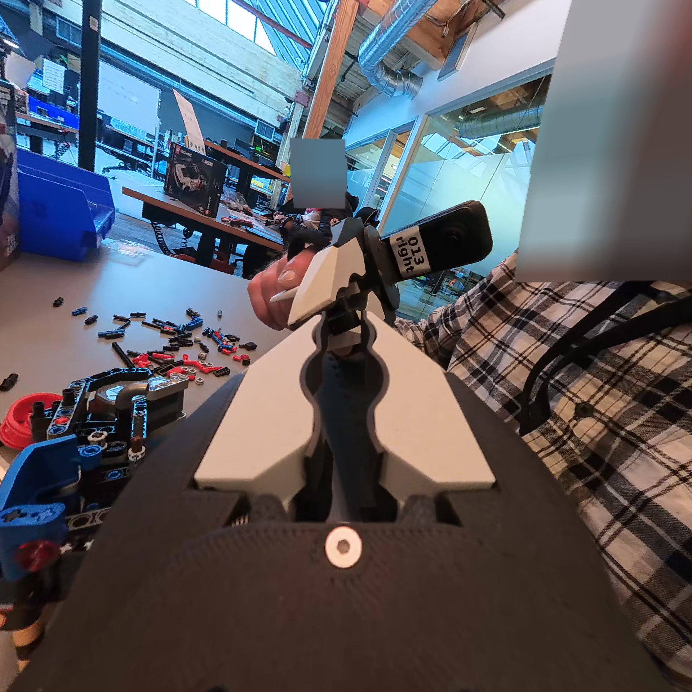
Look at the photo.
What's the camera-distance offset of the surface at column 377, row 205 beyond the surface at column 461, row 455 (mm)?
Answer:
Roughly 4840mm.
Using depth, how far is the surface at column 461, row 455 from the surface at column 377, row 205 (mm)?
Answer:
Roughly 5422mm.
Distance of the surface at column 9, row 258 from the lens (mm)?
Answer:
Roughly 349mm.
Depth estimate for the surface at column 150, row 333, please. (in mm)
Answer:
Roughly 340mm.
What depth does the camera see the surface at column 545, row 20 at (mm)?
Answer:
Roughly 2220mm.
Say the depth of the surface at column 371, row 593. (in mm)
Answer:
Roughly 44mm.
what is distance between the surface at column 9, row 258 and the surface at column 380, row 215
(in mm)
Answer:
Roughly 4385mm.
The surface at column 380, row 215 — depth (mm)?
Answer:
Roughly 4240mm.
